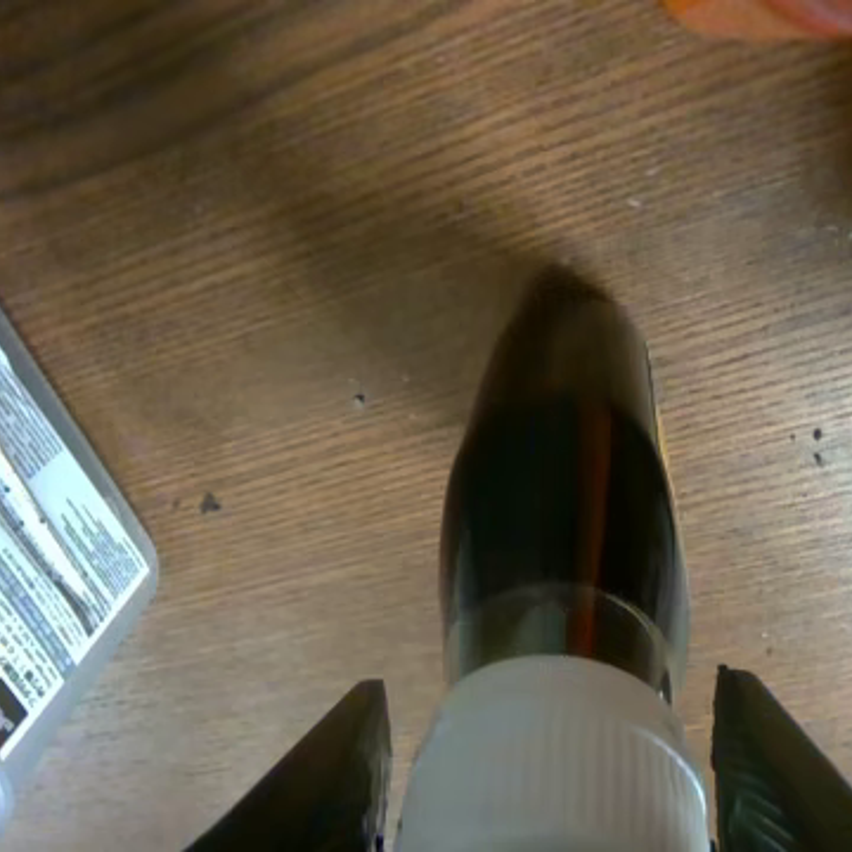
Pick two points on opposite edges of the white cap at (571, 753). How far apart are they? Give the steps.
Actual size ≈ 2.5 cm
Endpoints: (420, 753), (685, 753)
Size in pixels = 685 - 420 = 265 px
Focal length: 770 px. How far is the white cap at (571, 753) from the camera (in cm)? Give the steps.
Distance = focal length * actual size / size in pixels = 770 * 2.5 / 265 = 7.3 cm
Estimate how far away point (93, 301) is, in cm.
16.2
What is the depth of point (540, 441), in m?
0.104
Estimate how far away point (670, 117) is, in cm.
13.5
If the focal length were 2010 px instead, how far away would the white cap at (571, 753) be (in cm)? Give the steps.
Distance = focal length * actual size / size in pixels = 2010 * 2.5 / 265 = 19.0 cm
